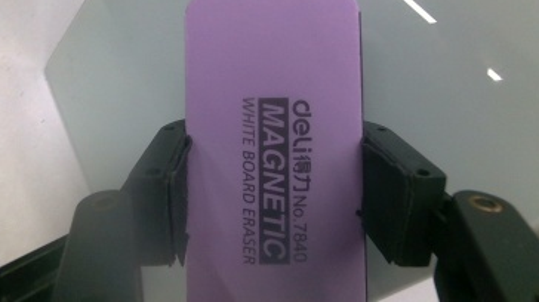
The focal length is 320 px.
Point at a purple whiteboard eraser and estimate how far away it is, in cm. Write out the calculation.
Location: (276, 239)
Edges: (194, 143), (359, 143)
Apparent size = 359 − 194 = 165 px
True size ≈ 4.4 cm
Depth = focal length × true size / apparent size = 320 × 4.4 / 165 = 8.5 cm
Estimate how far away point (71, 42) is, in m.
0.210
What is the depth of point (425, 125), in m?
0.111
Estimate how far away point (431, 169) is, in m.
0.070
